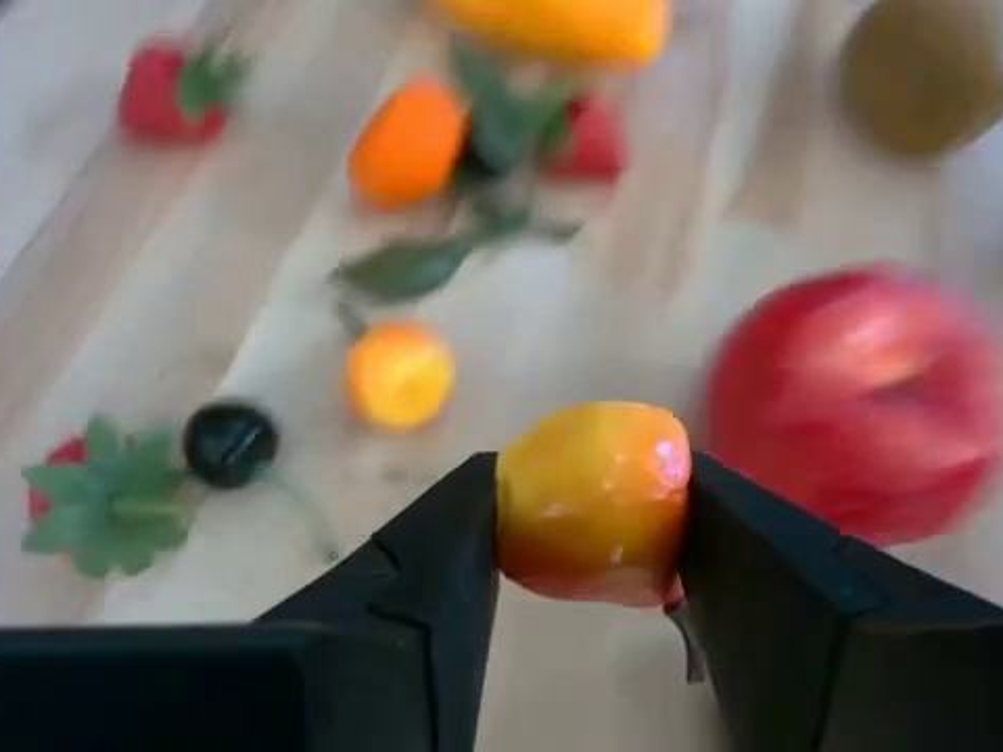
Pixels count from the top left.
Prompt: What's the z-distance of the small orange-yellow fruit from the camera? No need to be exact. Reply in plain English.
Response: The small orange-yellow fruit sits 9 centimeters from the camera.

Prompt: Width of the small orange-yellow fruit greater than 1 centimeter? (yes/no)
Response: Yes

